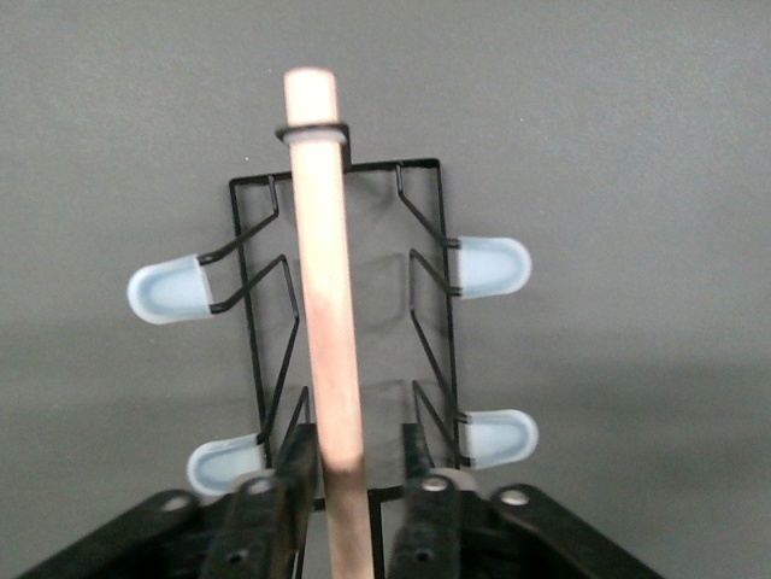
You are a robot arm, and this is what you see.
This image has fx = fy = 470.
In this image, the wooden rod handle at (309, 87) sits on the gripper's left.
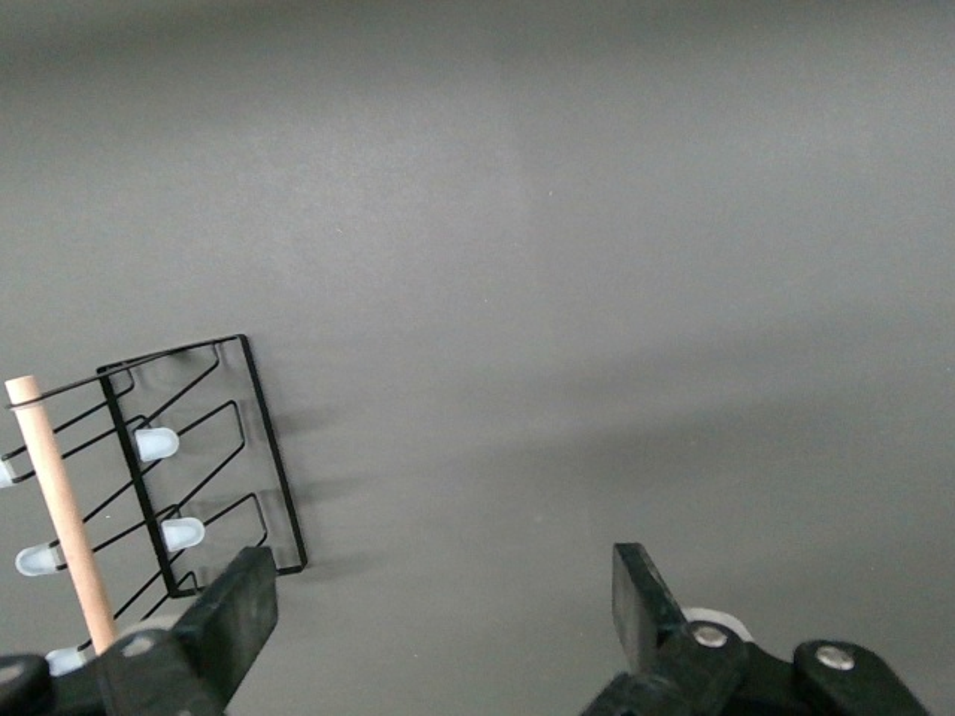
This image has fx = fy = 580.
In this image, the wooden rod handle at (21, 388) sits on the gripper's left.
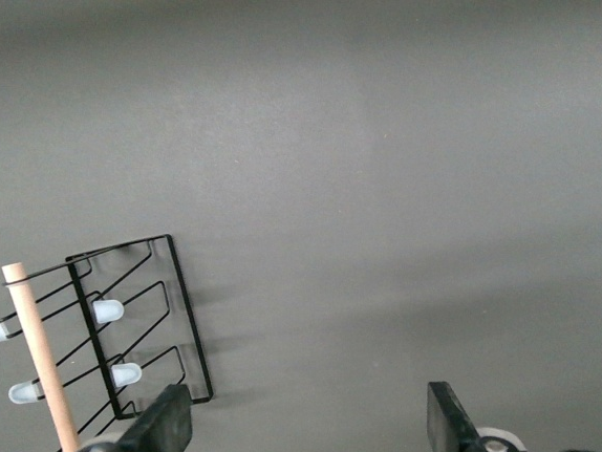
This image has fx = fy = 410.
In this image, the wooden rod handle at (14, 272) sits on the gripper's left.
